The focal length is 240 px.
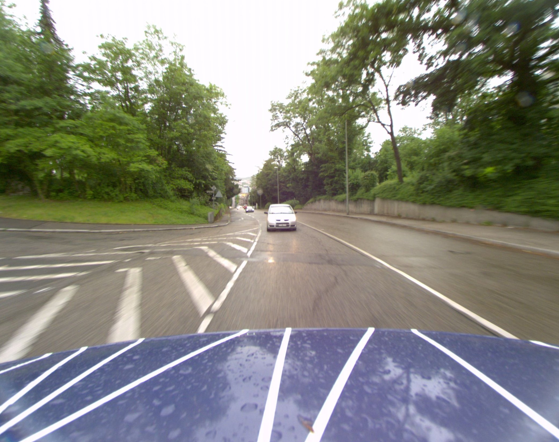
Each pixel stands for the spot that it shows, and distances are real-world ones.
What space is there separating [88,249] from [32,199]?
13140mm

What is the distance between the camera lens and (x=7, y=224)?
1329 centimetres

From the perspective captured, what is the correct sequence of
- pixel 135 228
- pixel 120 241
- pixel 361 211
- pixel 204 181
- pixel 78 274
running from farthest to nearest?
pixel 204 181, pixel 361 211, pixel 135 228, pixel 120 241, pixel 78 274

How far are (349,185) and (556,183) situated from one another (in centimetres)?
1812

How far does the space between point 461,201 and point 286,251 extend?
383 inches

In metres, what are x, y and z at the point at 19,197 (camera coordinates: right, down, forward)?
(-18.10, -1.70, 17.86)

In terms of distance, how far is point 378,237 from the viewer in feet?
34.0

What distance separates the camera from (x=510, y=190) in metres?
9.85

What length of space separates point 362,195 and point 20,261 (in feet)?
73.7

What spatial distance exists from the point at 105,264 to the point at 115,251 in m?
2.04

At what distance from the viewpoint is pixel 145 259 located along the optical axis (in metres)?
7.88

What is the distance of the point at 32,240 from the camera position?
1105 centimetres

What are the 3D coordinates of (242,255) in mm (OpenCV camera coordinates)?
(-1137, 1067, 7914)

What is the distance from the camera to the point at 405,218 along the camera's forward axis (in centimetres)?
1619

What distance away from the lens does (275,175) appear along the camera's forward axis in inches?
2646

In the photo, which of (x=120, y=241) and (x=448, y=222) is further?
(x=448, y=222)

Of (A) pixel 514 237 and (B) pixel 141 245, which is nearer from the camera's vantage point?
(A) pixel 514 237

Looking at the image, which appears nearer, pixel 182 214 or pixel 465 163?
pixel 465 163

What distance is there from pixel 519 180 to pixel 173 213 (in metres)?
22.4

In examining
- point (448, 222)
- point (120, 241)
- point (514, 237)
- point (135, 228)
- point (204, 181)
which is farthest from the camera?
point (204, 181)

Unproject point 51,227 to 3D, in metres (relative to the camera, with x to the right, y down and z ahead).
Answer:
(-12.00, 0.27, 13.52)

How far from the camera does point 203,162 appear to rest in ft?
84.6

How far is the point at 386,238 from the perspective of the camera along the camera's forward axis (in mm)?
9966
